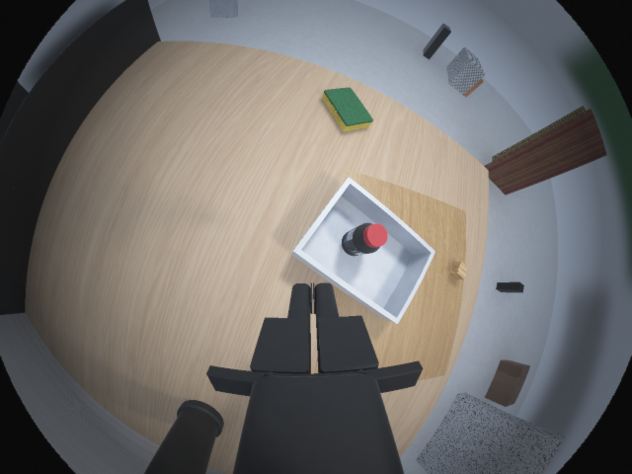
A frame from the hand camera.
**Question:** In this image, is the bin at pixel (371, 272) over 70 centimetres away from the camera? (Y/N)
**Answer:** N

**Question:** Do you think the cube at pixel (458, 270) or the point at (357, 186) is closer to the camera?
**Answer:** The point at (357, 186)

**Question:** Estimate how far from the lens the sponge at pixel (347, 109) is.
**Answer:** 36 centimetres

**Question:** Relative to the camera, is the point at (438, 338) nearer than the bottle at pixel (364, 239)? (Y/N)
**Answer:** N

**Question:** Does the point at (452, 108) appear deeper in the image than the point at (137, 306)? (Y/N)
**Answer:** Y

**Question:** camera to the point at (459, 362) distance pls
**Answer:** 128 centimetres

**Question:** depth from camera for the point at (461, 217)
**Answer:** 41 centimetres

**Question:** From where this photo was taken, how far away is the point at (301, 125)?
**Answer:** 37 centimetres

